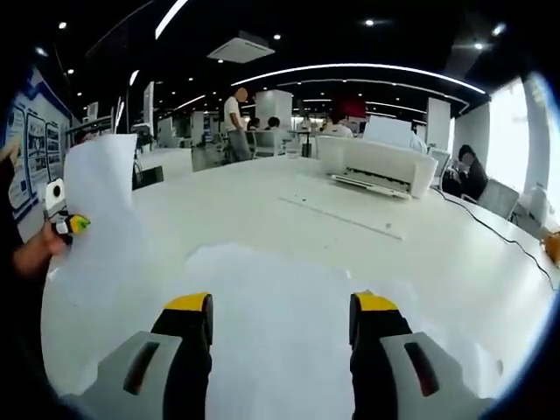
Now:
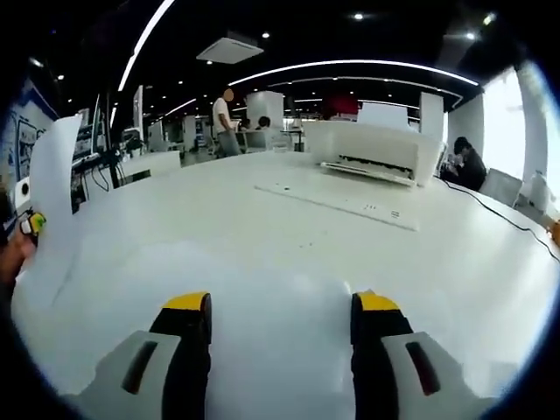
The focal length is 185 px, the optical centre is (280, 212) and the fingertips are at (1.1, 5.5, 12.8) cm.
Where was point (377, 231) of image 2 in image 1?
[376, 241]
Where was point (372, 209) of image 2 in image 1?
[373, 220]
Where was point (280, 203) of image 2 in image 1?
[289, 211]
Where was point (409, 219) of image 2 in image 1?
[406, 230]
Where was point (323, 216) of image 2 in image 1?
[328, 225]
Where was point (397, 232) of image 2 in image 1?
[394, 242]
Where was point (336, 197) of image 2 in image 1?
[341, 207]
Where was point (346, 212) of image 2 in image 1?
[349, 222]
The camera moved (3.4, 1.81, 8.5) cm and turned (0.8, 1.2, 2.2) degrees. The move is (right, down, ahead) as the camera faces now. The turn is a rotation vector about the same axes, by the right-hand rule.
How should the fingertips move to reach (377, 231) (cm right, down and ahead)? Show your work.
Match in image 1: (376, 241)
Lens distortion: small
With the camera's turn undone = (376, 241) rotated by (-0.8, -1.2, -2.2) degrees = (372, 240)
Disparity in y = 240 - 231 = 9 px, too small to triangulate
Depth by eye ≈ 20.3 cm
Right of the camera ≈ 11.9 cm
Down from the camera ≈ 2.3 cm
From the fingertips = (right, down, depth) - fingertips = (11.9, 2.3, 20.3) - (1.1, 5.5, 12.8) = (10.8, -3.2, 7.5) cm
Would the fingertips close on that exact spot? no
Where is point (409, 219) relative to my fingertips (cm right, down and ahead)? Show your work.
Match in image 1: (406, 230)
Lens distortion: too large to triangulate
Depth by eye ≈ 22.9 cm
Right of the camera ≈ 19.5 cm
Down from the camera ≈ 1.0 cm
From the fingertips = (right, down, depth) - fingertips = (19.5, 1.0, 22.9) - (1.1, 5.5, 12.8) = (18.4, -4.5, 10.1) cm
Would the fingertips close on that exact spot? no
